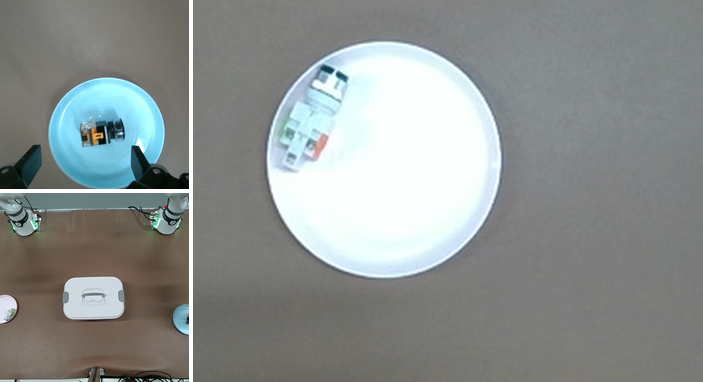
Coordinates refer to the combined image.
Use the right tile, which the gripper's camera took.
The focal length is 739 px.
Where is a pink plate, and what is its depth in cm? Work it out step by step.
Position in the image: (413, 196)
Edge pixels: (266, 160), (501, 160)
Span in pixels = 501 - 266 = 235 px
Physical span: about 18.7 cm
Distance from the camera = focal length * physical span / span in pixels = 739 * 18.7 / 235 = 58.8 cm
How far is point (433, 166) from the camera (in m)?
0.59
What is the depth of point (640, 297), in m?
0.61
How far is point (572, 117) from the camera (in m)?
0.59
